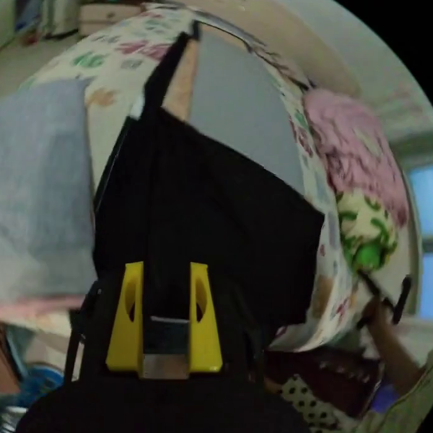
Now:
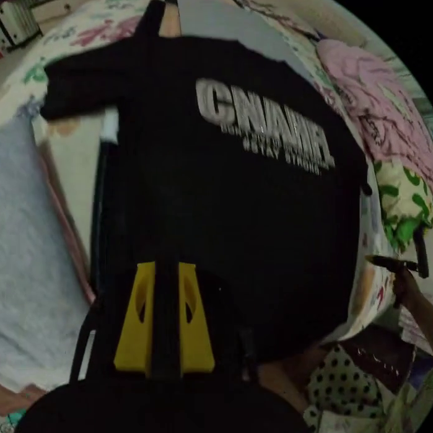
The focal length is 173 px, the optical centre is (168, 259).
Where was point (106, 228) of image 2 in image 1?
[118, 172]
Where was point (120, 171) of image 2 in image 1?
[137, 140]
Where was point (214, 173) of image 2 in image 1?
[200, 161]
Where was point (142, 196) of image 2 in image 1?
[148, 160]
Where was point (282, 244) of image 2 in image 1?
[246, 223]
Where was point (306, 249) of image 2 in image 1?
[267, 234]
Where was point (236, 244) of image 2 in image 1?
[211, 210]
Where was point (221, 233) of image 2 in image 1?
[200, 200]
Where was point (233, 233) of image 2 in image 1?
[209, 202]
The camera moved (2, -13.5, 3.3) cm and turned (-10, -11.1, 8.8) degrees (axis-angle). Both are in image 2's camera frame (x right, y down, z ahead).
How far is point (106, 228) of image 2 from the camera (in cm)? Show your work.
Match in image 1: (118, 172)
Lens distortion: too large to triangulate
Depth by eye ≈ 20.8 cm
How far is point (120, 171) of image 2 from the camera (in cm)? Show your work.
Match in image 1: (137, 140)
Lens distortion: too large to triangulate
Depth by eye ≈ 20.1 cm
